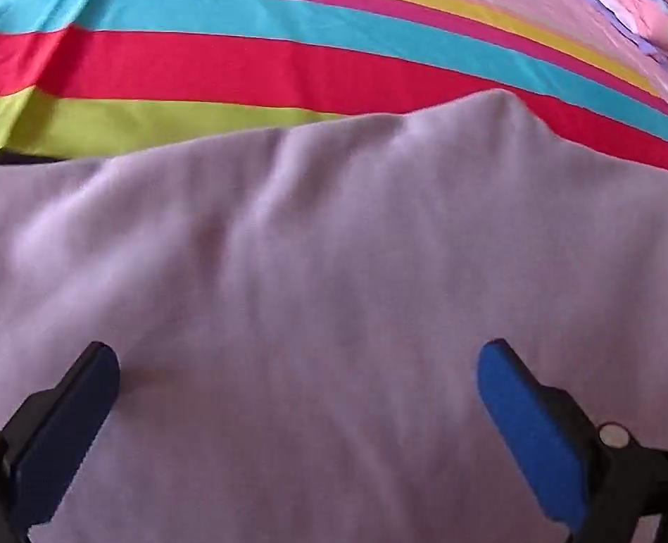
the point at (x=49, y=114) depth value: 0.161 m.
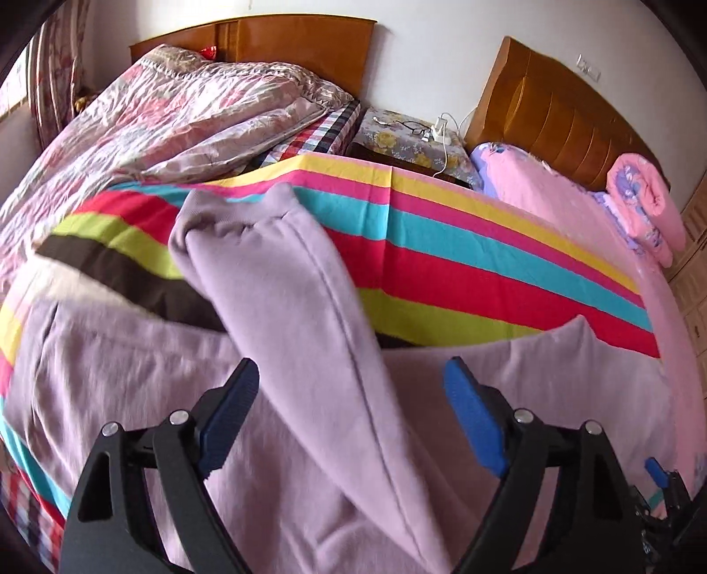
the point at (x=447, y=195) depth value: 0.366 m.
